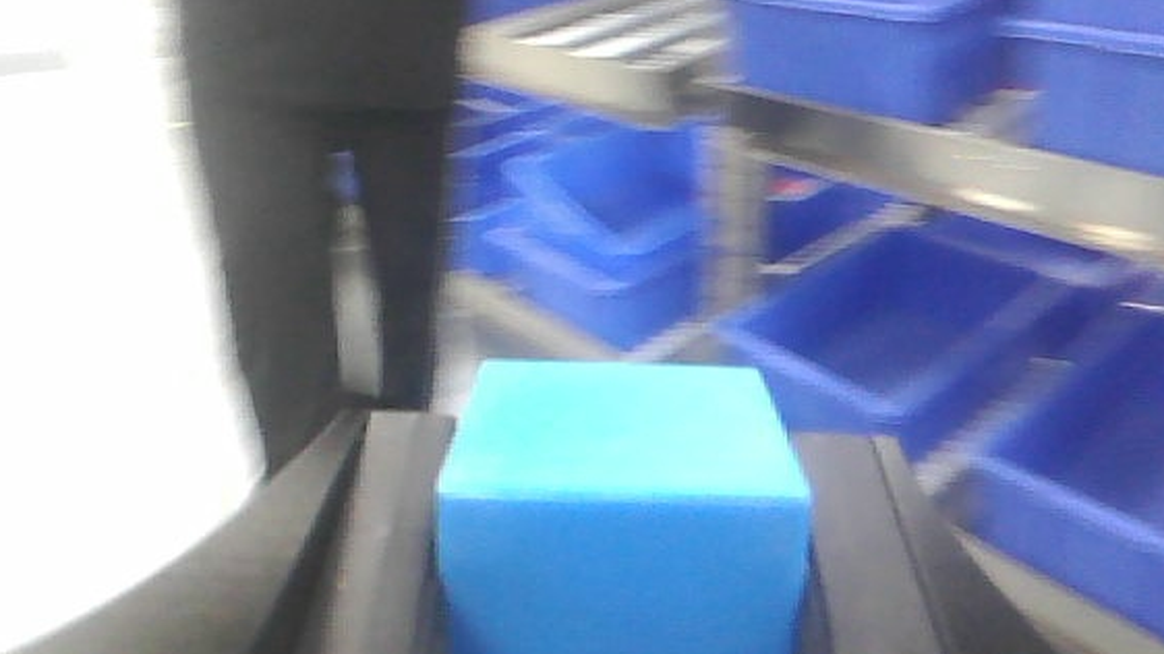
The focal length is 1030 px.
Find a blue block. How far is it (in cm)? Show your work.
Location: (626, 501)
Opposite edges: (442, 579), (800, 586)
Size in pixels = sqrt((800 - 442)**2 + (586 - 579)**2) = 358 px
True size ~ 3.3 cm
Distance = focal length * true size / size in pixels = 1030 * 3.3 / 358 = 9.5 cm
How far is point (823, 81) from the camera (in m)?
1.31
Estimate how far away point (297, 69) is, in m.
1.28
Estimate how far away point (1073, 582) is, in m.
1.22
